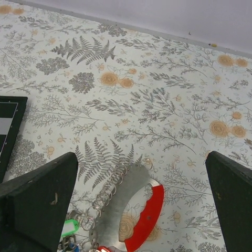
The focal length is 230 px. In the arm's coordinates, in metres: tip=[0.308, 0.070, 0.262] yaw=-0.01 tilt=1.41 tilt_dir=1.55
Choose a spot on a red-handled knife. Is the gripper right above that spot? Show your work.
Red-handled knife: at (120, 210)
Spot straight below the gripper: (136, 220)
Error right in the image ≈ -0.027 m
Error up in the image ≈ 0.016 m
Image right, in the arm's axes = (cos(yaw), sin(yaw)) = (cos(-0.01), sin(-0.01)) = (1.000, -0.010)
Image up, in the arm's axes = (-sin(yaw), cos(yaw)) = (0.010, 1.000)
Move = error right · image right + error up · image up = -0.027 · (1.000, -0.010) + 0.016 · (0.010, 1.000) = (-0.027, 0.016) m
New position = tip + move = (0.308, 0.070) + (-0.027, 0.016) = (0.281, 0.086) m
Distance to move = √((-0.027)² + 0.016²) = 0.031 m
Lined up (within 0.02 m)? 0.031 ≥ 0.02, so no
